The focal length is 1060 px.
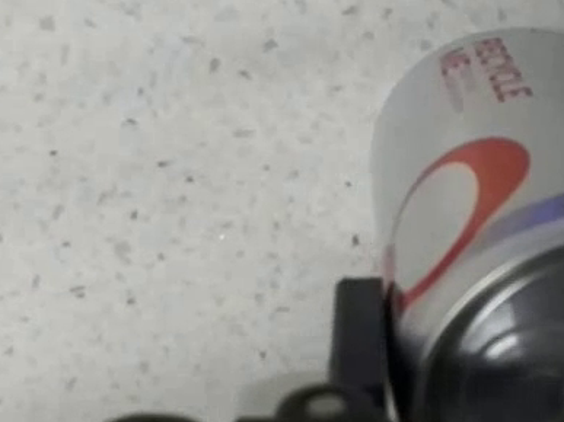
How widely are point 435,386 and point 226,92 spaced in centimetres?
10.6

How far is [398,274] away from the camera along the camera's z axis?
0.522 ft

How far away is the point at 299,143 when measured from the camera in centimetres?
23.4

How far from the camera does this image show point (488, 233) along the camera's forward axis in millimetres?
143

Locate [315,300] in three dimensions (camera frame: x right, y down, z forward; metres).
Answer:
(0.008, 0.021, 0.249)

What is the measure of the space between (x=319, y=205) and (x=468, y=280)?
0.102 meters

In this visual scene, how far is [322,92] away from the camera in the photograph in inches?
9.02

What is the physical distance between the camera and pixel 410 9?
0.726ft

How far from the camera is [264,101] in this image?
23.0 centimetres

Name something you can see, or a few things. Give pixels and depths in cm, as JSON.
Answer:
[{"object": "can", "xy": [522, 144], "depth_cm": 16.3}]

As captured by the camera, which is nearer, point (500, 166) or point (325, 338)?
point (500, 166)

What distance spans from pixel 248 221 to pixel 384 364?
0.103 meters

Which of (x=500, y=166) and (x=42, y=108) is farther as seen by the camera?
(x=42, y=108)

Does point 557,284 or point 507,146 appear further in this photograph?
point 507,146

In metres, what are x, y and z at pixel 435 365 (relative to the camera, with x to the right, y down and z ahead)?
(0.021, 0.021, 0.142)

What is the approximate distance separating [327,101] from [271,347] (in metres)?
0.063

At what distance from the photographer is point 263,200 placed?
0.240m

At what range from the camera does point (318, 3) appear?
0.727ft
